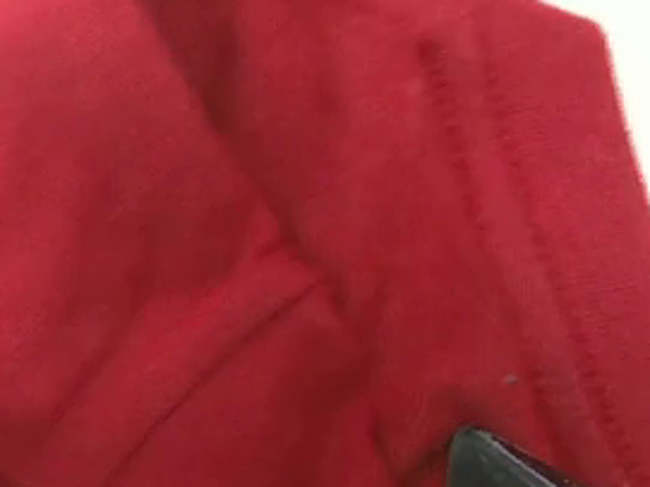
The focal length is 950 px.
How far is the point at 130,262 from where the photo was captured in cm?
15.3

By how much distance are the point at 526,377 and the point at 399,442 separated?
0.073 feet

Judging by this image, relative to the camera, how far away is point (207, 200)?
151 millimetres

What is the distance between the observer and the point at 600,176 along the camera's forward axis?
14.7 cm

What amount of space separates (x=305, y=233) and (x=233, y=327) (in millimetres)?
19

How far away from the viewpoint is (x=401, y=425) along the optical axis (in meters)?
0.150

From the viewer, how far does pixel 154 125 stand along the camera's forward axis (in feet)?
0.492

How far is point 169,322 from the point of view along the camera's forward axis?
154 mm

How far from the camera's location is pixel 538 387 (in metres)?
0.144

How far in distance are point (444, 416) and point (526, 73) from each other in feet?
0.173

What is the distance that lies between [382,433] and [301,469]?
14 millimetres

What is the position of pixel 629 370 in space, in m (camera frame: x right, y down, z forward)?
(0.044, 0.019, 0.145)

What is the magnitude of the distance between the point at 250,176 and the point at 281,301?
21 millimetres

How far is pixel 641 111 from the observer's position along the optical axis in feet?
0.517

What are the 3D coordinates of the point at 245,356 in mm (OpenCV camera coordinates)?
(-13, 18, 152)

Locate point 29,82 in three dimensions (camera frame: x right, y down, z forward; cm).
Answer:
(-4.8, -2.6, 15.1)

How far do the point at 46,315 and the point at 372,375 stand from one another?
0.178 ft

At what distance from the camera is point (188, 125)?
150mm
